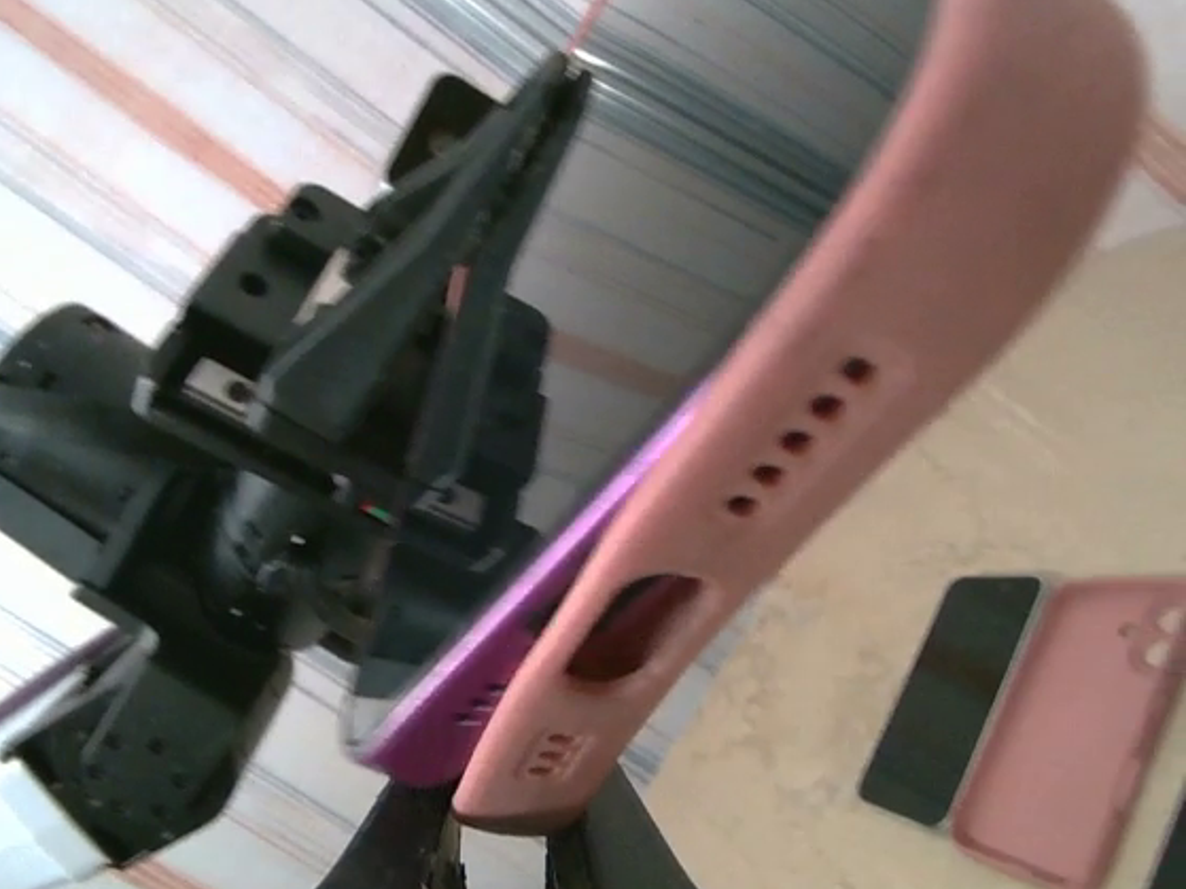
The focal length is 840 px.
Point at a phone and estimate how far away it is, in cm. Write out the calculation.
Pixel: (985, 614)
Edges: (897, 813), (1002, 578)
Apparent size = √((1002 − 897)² + (813 − 578)²) = 257 px
Actual size ≈ 14.3 cm
Depth = focal length × actual size / apparent size = 840 × 14.3 / 257 = 46.7 cm
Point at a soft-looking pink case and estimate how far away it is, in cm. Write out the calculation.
Pixel: (1070, 741)
Edges: (1017, 875), (1132, 580)
Apparent size = √((1132 − 1017)² + (875 − 580)²) = 317 px
Actual size ≈ 15.1 cm
Depth = focal length × actual size / apparent size = 840 × 15.1 / 317 = 40.0 cm
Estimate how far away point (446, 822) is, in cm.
7.7
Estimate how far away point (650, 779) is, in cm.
72.5
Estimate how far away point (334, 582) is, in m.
0.219
